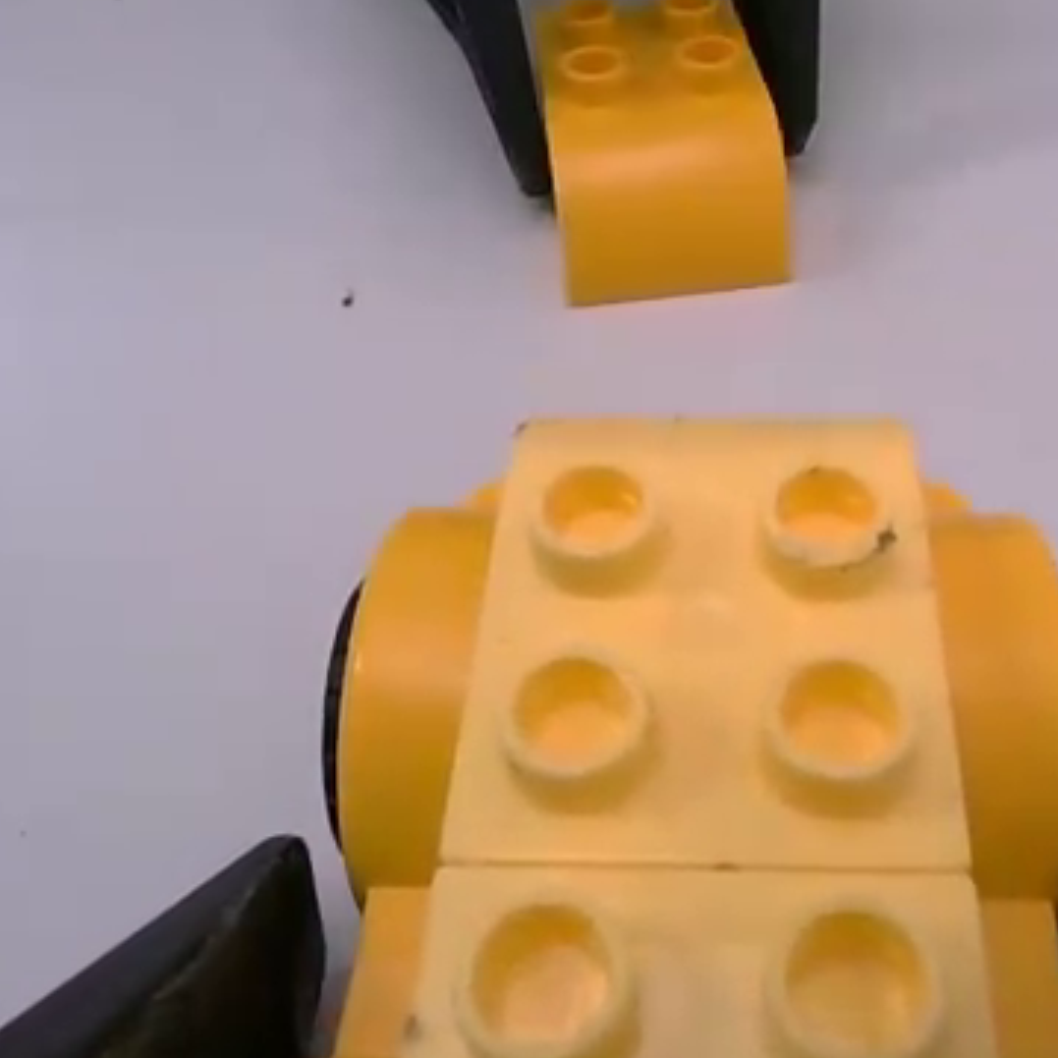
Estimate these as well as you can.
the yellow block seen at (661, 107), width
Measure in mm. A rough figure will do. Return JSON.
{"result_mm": 31}
